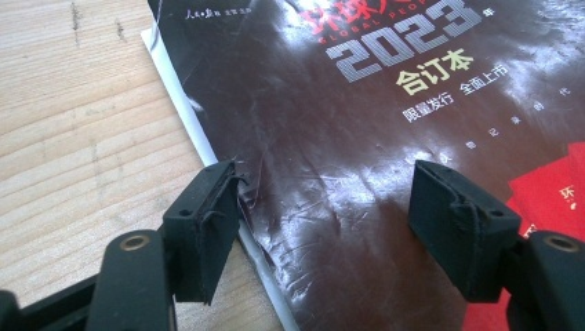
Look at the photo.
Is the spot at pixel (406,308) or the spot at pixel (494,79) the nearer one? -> the spot at pixel (406,308)
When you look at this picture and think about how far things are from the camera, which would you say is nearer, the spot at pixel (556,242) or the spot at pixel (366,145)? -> the spot at pixel (556,242)
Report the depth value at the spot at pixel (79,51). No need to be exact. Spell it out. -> fifteen centimetres
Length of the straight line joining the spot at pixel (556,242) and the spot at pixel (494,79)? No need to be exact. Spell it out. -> eleven centimetres
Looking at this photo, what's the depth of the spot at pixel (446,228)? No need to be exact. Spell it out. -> eight centimetres
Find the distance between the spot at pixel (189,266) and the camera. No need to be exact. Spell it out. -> seven centimetres
